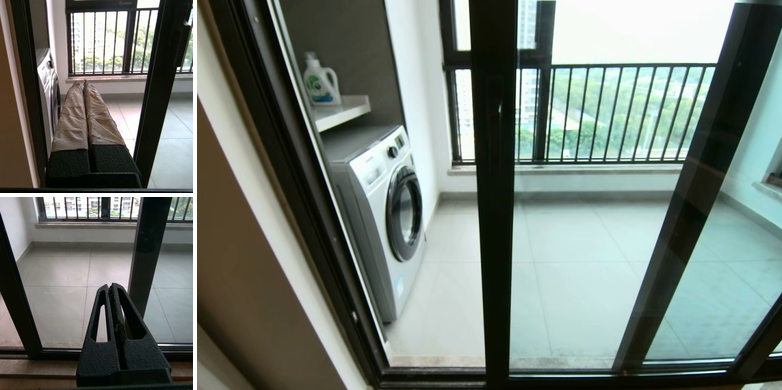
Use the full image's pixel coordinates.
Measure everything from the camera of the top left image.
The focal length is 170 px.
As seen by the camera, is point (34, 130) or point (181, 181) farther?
point (181, 181)

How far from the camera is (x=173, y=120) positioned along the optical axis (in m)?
2.288

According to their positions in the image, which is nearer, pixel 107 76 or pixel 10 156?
pixel 10 156

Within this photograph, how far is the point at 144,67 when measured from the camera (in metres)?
2.880

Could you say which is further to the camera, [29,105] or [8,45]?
[29,105]

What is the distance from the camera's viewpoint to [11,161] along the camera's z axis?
24.91 inches

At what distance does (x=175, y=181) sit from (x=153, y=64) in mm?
1210

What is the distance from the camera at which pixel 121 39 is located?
2635 millimetres

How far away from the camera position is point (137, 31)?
8.568ft

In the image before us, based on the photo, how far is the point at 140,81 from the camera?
2.815m

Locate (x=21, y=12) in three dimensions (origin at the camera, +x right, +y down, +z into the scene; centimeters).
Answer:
(-21.2, -23.8, 46.5)

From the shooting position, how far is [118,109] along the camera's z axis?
8.181ft

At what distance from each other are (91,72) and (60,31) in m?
0.834

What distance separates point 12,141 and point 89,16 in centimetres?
222.4

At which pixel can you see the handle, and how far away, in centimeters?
(182,42), 57.6 centimeters

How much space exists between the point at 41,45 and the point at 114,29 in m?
1.385

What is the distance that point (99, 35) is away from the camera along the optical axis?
8.422 feet

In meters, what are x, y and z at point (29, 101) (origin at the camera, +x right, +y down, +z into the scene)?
(-0.248, 0.019, 0.615)
